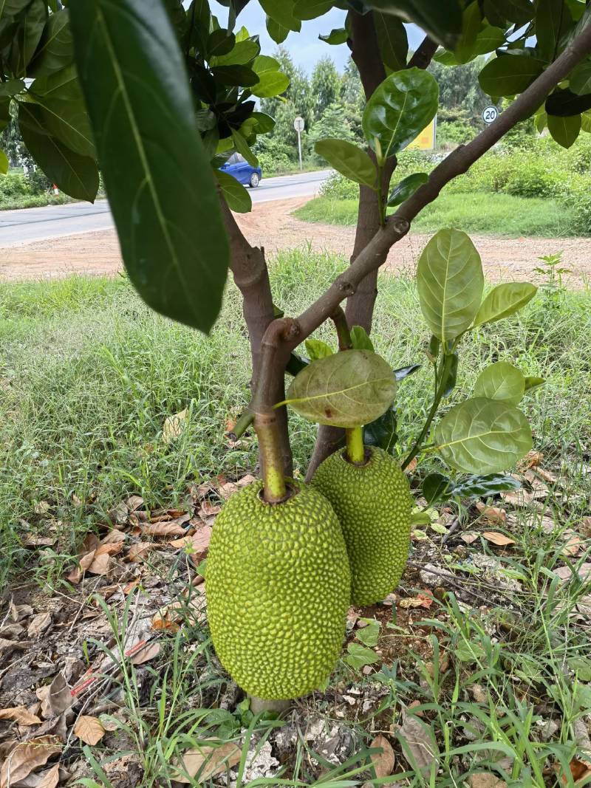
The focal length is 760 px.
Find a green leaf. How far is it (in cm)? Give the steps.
Pixel: (343, 389)
Edges: (281, 403), (396, 381)
Size in the image = √((396 − 281)² + (403 − 381)²) = 117 px
Physical size ≈ 14.6 cm
Distance from the camera = focal length × physical size ÷ size in the image = 760 × 14.6 ÷ 117 = 94.8 cm
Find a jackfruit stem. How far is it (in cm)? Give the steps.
Pixel: (270, 457)
Edges: (264, 413), (276, 503)
Size in the image = √((276 − 264)² + (503 − 413)²) = 91 px
Physical size ≈ 11.6 cm
Distance from the camera = focal length × physical size ÷ size in the image = 760 × 11.6 ÷ 91 = 96.9 cm
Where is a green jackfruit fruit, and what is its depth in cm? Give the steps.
Pixel: (278, 591)
Edges: (261, 481), (280, 699)
Size in the image = √((280 − 261)² + (699 − 481)²) = 219 px
Physical size ≈ 28.0 cm
Distance from the camera = focal length × physical size ÷ size in the image = 760 × 28.0 ÷ 219 = 97.2 cm
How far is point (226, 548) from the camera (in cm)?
96.4
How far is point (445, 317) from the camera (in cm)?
116.3
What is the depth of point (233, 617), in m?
0.970
